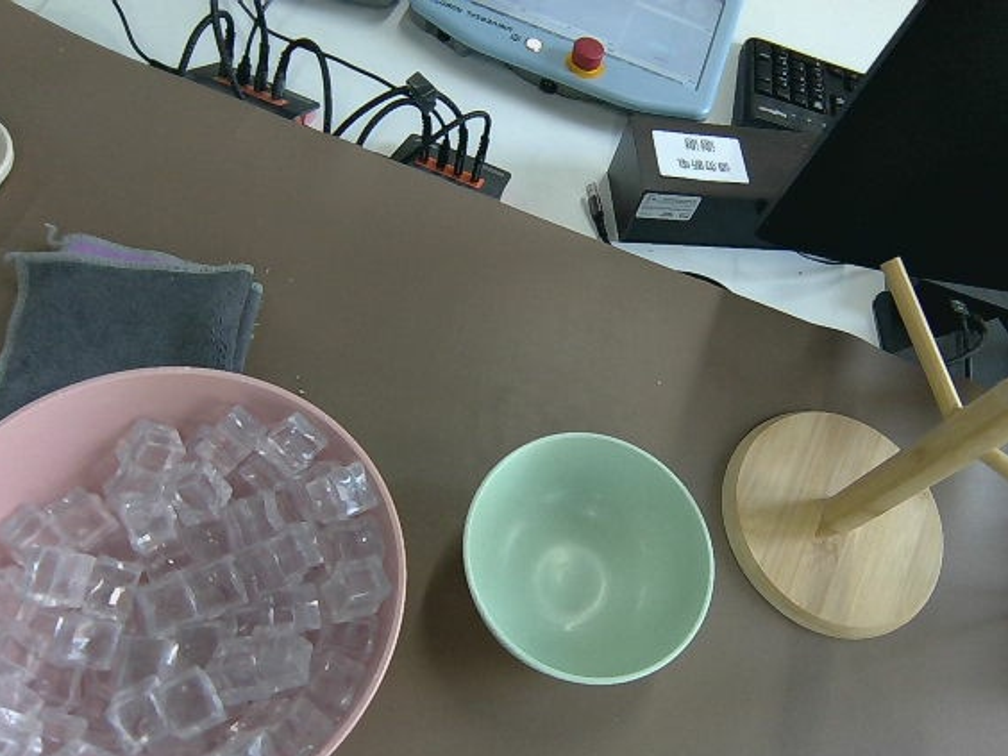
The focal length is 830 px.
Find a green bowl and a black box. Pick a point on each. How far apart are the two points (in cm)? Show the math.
Green bowl: at (587, 549), depth ≈ 47.3 cm
Black box: at (706, 204), depth ≈ 69.5 cm
Gap in the image plane ≈ 27.9 cm
Depth gap = 69.5 − 47.3 = 22.2 cm
Total distance = √(gap in the image plane² + depth gap²) = √(27.9² + 22.2²) = 35.7 cm
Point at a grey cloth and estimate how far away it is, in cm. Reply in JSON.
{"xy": [102, 308], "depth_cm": 47.3}
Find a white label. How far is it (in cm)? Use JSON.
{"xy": [687, 156], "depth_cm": 69.5}
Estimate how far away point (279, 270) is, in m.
0.521
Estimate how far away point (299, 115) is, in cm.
67.4
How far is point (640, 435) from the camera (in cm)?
53.1
